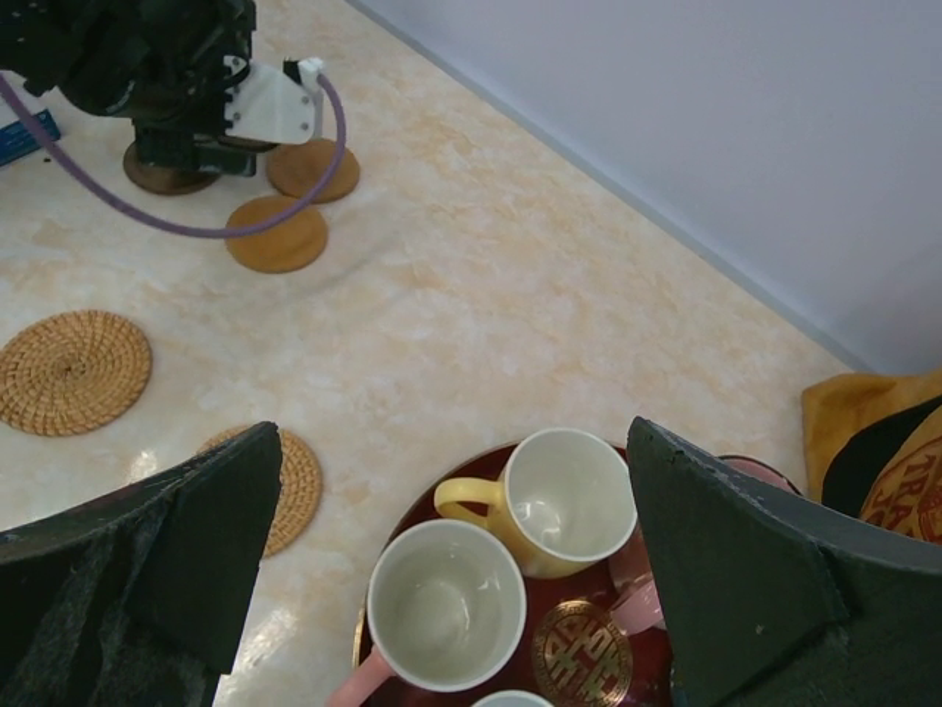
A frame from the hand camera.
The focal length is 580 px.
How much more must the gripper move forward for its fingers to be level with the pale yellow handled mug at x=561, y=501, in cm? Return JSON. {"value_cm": 10.4}
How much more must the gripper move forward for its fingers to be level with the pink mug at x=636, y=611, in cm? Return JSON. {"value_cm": 1.4}
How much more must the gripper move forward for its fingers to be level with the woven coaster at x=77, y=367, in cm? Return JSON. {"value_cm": 19.1}
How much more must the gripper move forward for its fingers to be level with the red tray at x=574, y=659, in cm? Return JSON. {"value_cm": 1.2}
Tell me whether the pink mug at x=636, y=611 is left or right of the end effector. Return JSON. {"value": "right"}
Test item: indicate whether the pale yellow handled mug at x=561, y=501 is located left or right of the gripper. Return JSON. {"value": "right"}
